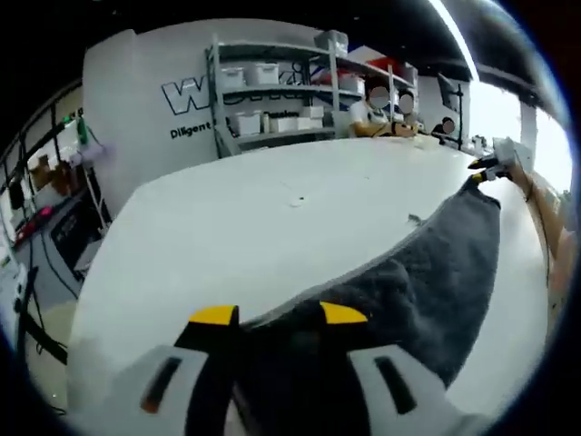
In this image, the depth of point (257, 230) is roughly 31 centimetres.
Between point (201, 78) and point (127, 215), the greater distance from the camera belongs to point (201, 78).
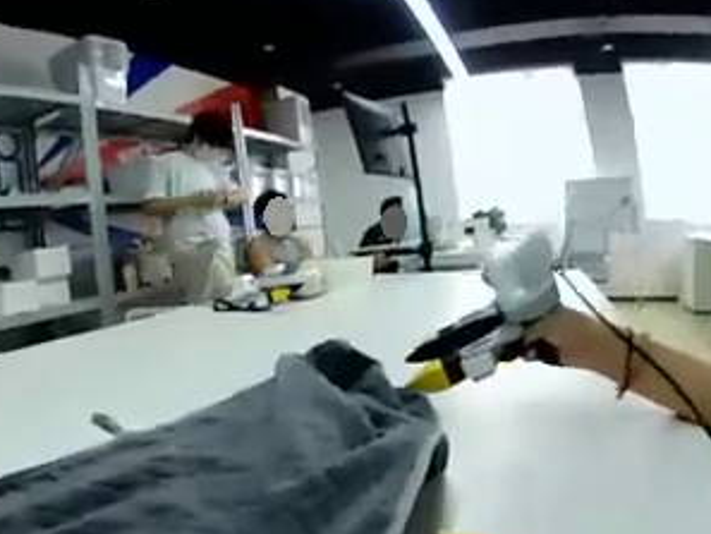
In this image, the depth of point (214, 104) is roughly 475 centimetres.
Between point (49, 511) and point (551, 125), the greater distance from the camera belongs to point (551, 125).
